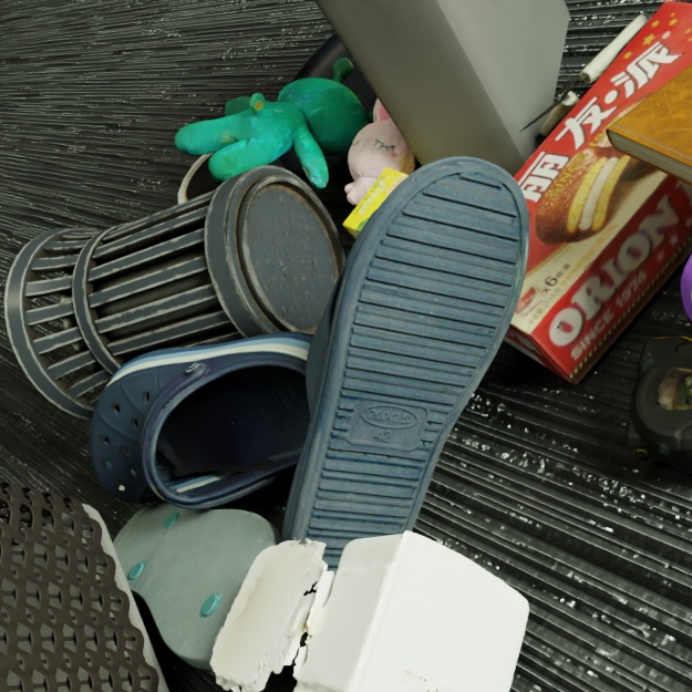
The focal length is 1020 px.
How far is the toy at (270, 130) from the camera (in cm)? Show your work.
Opposite edges: (174, 139), (354, 68)
Actual size ~ 15.7 cm
Apparent size = sqrt((354 - 174)**2 + (139 - 68)**2) = 193 px
Depth = focal length * actual size / apparent size = 1020 * 15.7 / 193 = 83.0 cm
